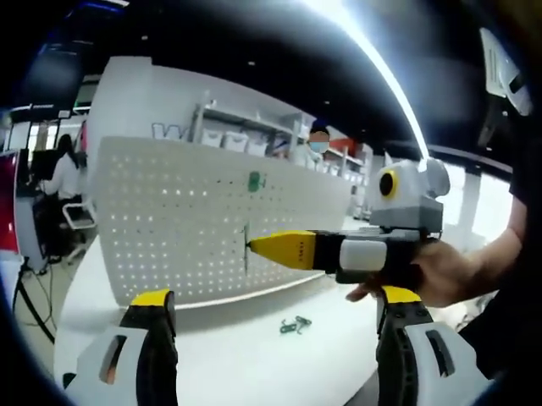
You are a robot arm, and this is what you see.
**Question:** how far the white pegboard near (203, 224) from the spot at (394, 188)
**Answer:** 324 millimeters

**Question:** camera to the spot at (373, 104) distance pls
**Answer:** 2636 millimeters

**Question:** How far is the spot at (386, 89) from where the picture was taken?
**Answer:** 2071 millimeters

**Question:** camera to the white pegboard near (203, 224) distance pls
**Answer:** 338 millimeters

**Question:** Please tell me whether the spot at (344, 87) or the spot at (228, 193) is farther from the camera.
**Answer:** the spot at (344, 87)

